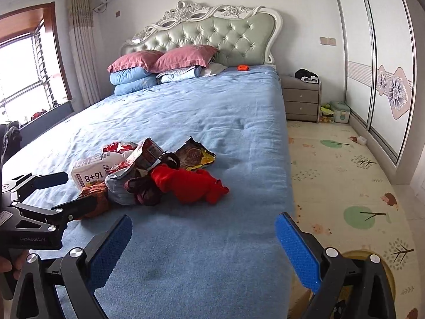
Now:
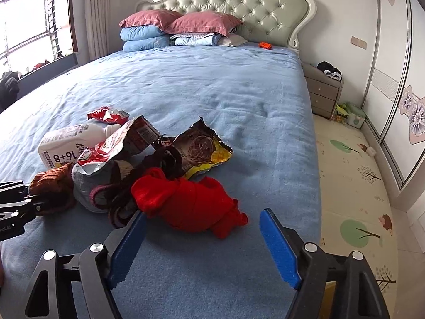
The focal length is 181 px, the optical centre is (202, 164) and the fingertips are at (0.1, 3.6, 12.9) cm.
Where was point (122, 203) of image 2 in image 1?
[146, 187]
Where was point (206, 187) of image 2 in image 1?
[198, 173]
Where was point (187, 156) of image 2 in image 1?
[184, 163]
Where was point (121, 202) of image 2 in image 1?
[145, 186]
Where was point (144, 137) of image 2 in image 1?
[152, 153]
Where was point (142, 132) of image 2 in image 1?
[151, 149]
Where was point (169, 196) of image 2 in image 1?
[173, 174]
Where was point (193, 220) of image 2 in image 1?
[190, 190]
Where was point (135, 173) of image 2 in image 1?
[152, 171]
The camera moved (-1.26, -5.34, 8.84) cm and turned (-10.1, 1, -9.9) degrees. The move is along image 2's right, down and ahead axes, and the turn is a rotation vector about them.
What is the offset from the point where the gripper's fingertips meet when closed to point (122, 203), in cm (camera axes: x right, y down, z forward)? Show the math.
Same point in image 1: (146, 187)
Lens distortion: small
Corrected for the turn = (146, 187) rotated by (10.1, -1, 9.9) degrees = (142, 145)
Parallax in y = 145 − 203 = -58 px
Pixels from centre = 145 − 164 = -19 px
Depth = (focal length × move down − pixels from centre × move ahead) / parallax = (181 × (-5.34) − (-19) × 8.84) / (-58) = (-966.54 − (-167.96)) / (-58) = -798.58 / (-58) = 13.8 cm
Right of the camera ≈ -6.6 cm
Down from the camera ≈ 3.2 cm
Offset = (right, down, depth) − fingertips = (-6.6, 3.2, 13.8) − (0.1, 3.6, 12.9) = (-6.7, -0.4, 0.9) cm
Is that point where the fingertips would close? no
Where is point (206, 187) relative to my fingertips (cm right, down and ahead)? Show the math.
Same point in image 1: (198, 173)
Lens distortion: small
Corrected for the turn = (198, 173) rotated by (10.1, -1, 9.9) degrees = (196, 140)
Parallax in y = 140 − 187 = -47 px
Pixels from centre = 140 − 164 = -24 px
Depth = (focal length × move down − pixels from centre × move ahead) / parallax = (181 × (-5.34) − (-24) × 8.84) / (-47) = (-966.54 − (-212.16)) / (-47) = -754.38 / (-47) = 16.1 cm
Right of the camera = (x − centre x) × depth / focal length = (206 − 202) × 16.1 / 181 = 0.4 cm
Down from the camera = (y − centre y) × depth / focal length = (187 − 164) × 16.1 / 181 = 2.0 cm
Offset = (right, down, depth) − fingertips = (0.4, 2.0, 16.1) − (0.1, 3.6, 12.9) = (0.3, -1.6, 3.2) cm
Is that point where the fingertips would close? no
